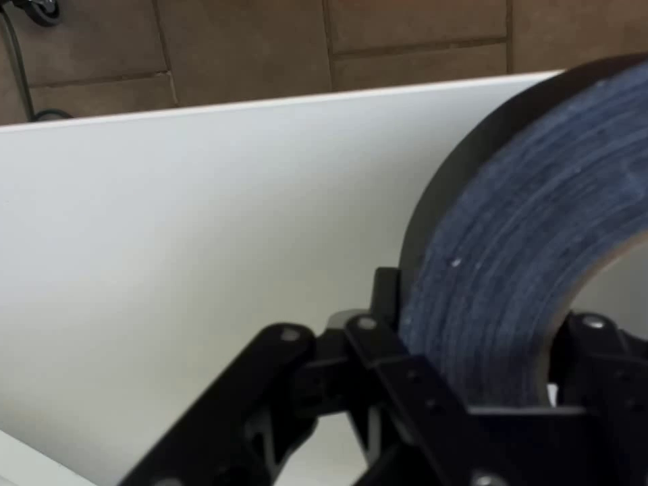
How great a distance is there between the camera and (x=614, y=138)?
0.101 metres

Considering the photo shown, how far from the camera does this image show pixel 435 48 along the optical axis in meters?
0.874

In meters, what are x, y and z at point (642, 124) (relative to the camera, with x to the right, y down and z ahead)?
(0.067, -0.025, 0.099)

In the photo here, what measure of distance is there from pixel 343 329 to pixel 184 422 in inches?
1.93

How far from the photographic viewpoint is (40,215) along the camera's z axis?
242 millimetres

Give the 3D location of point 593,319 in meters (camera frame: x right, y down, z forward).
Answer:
(0.069, 0.020, 0.122)

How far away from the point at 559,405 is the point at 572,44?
0.899m

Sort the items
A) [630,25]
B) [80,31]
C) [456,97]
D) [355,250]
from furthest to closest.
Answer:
[80,31]
[630,25]
[355,250]
[456,97]

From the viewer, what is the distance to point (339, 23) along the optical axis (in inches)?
34.88

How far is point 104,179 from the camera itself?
231 millimetres

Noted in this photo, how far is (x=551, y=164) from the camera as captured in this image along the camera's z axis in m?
0.104

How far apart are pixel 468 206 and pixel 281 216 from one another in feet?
0.401

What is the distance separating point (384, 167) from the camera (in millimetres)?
207

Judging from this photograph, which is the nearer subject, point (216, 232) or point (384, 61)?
point (216, 232)

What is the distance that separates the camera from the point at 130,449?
285 mm

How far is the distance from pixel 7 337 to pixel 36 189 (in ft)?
0.284

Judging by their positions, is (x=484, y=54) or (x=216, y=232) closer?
(x=216, y=232)

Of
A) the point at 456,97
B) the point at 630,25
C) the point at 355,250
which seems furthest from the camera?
the point at 630,25

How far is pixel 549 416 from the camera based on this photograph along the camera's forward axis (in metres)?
0.092

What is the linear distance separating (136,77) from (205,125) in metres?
0.872

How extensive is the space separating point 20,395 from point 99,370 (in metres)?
0.053

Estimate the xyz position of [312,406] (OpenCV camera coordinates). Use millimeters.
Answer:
(-3, 39, 118)

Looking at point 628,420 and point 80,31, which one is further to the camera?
point 80,31
